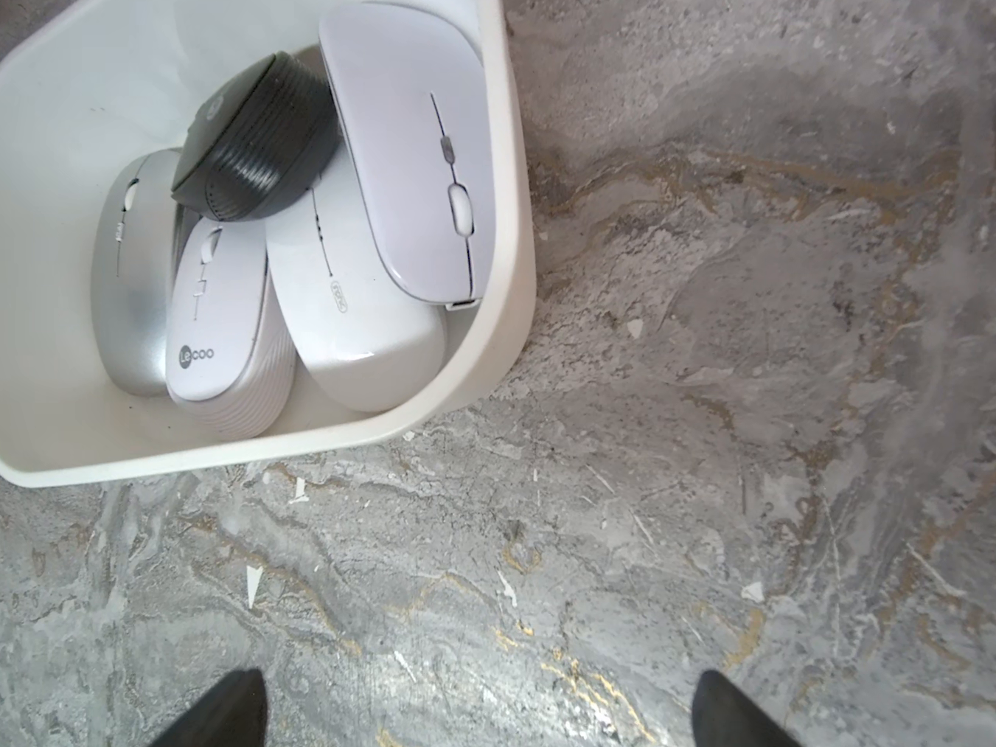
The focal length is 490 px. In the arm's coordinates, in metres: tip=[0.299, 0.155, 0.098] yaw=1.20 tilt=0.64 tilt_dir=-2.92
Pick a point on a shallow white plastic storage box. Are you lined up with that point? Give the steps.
Shallow white plastic storage box: pixel (101, 86)
Where the gripper would land, going straight down: (576, 581)
Error right in the image ≈ -0.188 m
Error up in the image ≈ 0.185 m
Image right, in the arm's axes = (cos(yaw), sin(yaw)) = (cos(1.20), sin(1.20)) = (0.362, 0.932)
Image up, in the arm's axes = (-sin(yaw), cos(yaw)) = (-0.932, 0.362)
Move = error right × image right + error up × image up = -0.188 × (0.362, 0.932) + 0.185 × (-0.932, 0.362) = (-0.240, -0.108) m
Goal = tip + move = (0.299, 0.155) + (-0.240, -0.108) = (0.059, 0.047) m
Length of the move = √((-0.240)² + (-0.108)²) = 0.263 m
Lined up (within 0.02 m)? 0.263 ≥ 0.02, so no
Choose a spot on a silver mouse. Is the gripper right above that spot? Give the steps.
Silver mouse: pixel (140, 237)
Where the gripper would land, going straight down: (576, 581)
Error right in the image ≈ -0.206 m
Error up in the image ≈ 0.137 m
Image right, in the arm's axes = (cos(yaw), sin(yaw)) = (cos(1.20), sin(1.20)) = (0.362, 0.932)
Image up, in the arm's axes = (-sin(yaw), cos(yaw)) = (-0.932, 0.362)
Move = error right × image right + error up × image up = -0.206 × (0.362, 0.932) + 0.137 × (-0.932, 0.362) = (-0.202, -0.142) m
Goal = tip + move = (0.299, 0.155) + (-0.202, -0.142) = (0.097, 0.013) m
Length of the move = √((-0.202)² + (-0.142)²) = 0.247 m
Lined up (within 0.02 m)? 0.247 ≥ 0.02, so no
